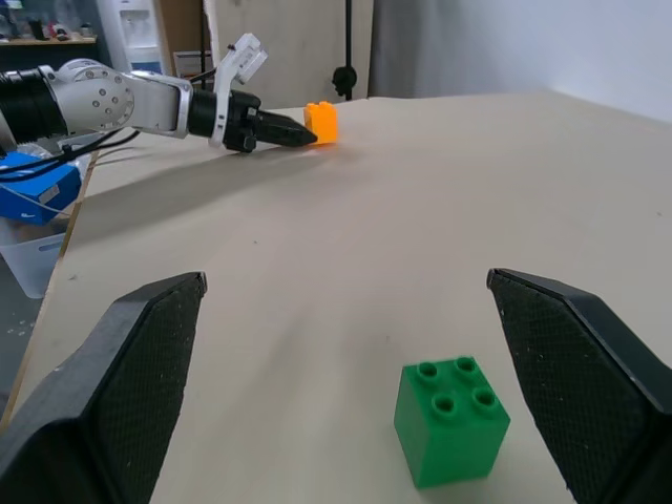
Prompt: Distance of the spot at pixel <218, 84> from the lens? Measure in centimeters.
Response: 42.8 centimeters.

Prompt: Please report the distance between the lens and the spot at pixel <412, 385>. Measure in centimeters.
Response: 15.7 centimeters.

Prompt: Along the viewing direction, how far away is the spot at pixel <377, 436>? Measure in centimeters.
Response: 18.3 centimeters.

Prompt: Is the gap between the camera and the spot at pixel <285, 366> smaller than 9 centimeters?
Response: No.

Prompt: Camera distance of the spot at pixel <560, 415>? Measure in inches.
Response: 2.9 inches.

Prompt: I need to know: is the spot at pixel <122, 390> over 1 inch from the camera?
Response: Yes.

